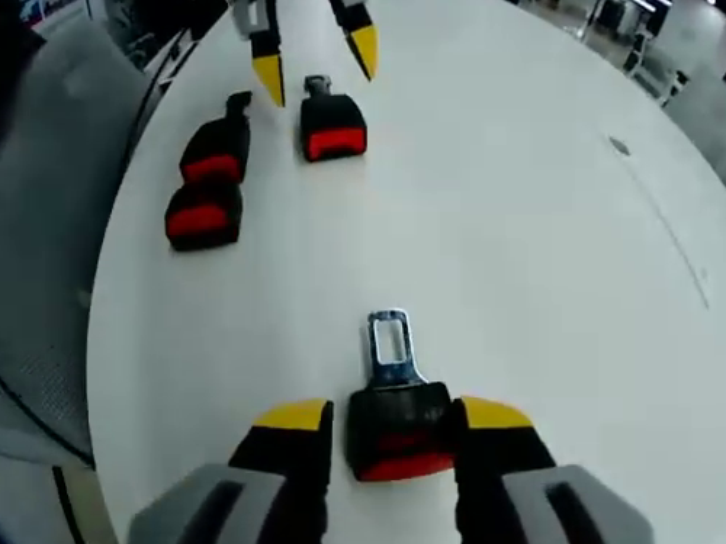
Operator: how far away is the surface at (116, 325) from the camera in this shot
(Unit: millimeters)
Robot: The depth is 162 mm.
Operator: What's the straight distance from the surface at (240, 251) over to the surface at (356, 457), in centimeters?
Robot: Estimated: 14.4 cm.
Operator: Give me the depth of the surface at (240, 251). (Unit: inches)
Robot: Roughly 7.6 in from the viewpoint.
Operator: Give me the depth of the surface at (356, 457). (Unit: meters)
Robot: Around 0.122 m.
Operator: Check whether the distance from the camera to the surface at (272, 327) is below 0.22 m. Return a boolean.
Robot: True
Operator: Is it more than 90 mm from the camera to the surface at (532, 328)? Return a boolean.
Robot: True
